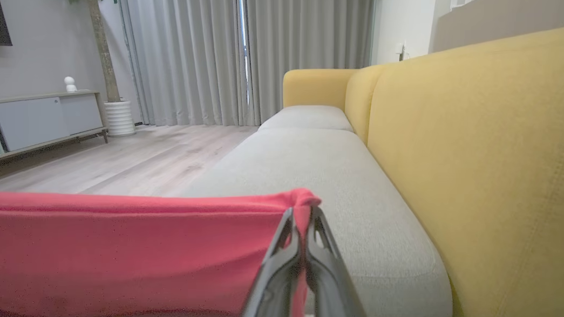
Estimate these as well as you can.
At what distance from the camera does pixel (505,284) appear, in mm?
The range from the camera to pixel (505,284) is 310 mm.
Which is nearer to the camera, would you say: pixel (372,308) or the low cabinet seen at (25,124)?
From the camera's viewpoint, the closer of pixel (372,308) and the low cabinet seen at (25,124) is pixel (372,308).
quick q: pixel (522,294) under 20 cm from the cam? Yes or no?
No.
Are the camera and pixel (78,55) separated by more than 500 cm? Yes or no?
No.
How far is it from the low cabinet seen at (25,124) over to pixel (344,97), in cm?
Measured point to point, the low cabinet seen at (25,124) and pixel (344,97) are 243.7 cm apart.
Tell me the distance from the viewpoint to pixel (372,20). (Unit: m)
In this image, the depth of pixel (372,20) is roughly 3.096 m.
